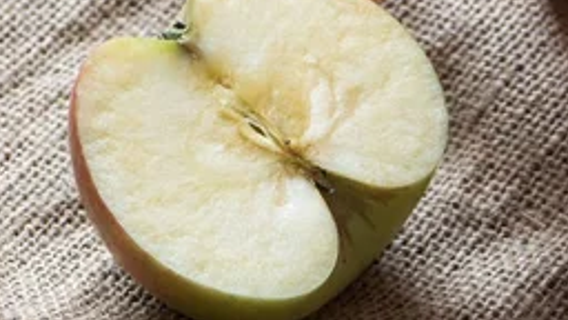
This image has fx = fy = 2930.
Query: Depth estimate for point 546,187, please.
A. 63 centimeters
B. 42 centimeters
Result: A
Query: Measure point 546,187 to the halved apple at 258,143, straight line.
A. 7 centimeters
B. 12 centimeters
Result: A
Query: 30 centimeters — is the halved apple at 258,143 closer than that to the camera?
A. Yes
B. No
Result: B
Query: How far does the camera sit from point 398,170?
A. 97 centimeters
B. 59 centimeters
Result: B
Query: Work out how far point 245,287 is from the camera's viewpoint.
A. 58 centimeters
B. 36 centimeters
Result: A
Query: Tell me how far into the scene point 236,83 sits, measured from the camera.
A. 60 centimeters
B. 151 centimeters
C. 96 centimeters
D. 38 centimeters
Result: A
